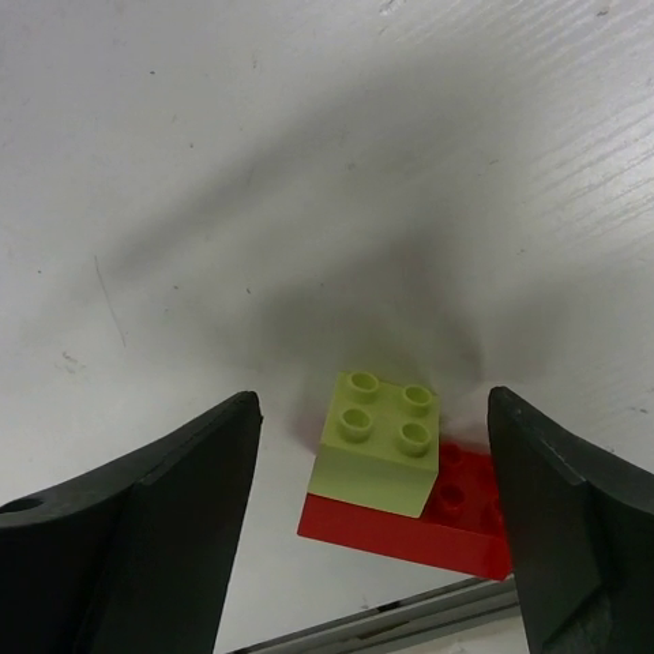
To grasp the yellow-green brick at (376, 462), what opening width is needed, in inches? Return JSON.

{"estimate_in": 1.2}

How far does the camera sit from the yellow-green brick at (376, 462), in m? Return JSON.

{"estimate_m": 0.138}

